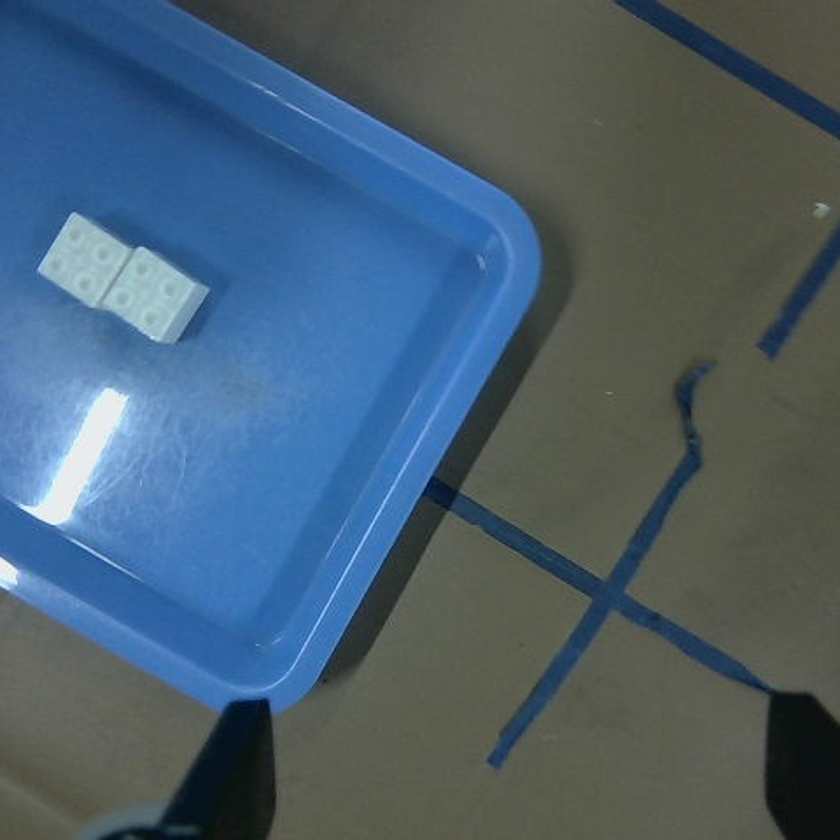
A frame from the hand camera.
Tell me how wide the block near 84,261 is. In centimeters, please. roughly 3.2 centimeters
